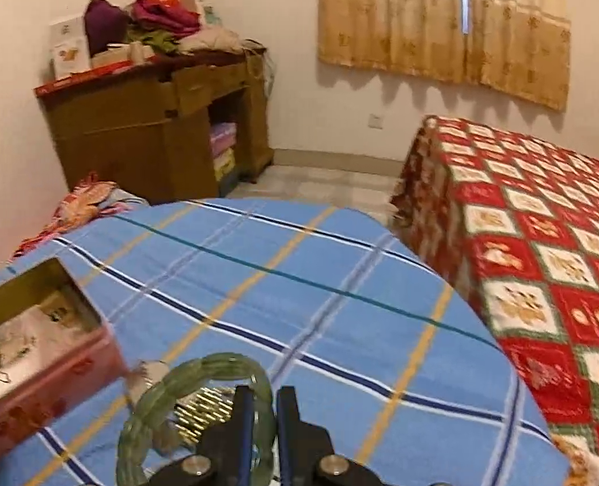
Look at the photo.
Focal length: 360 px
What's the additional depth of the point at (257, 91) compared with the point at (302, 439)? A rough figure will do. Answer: The point at (257, 91) is 180 cm farther back.
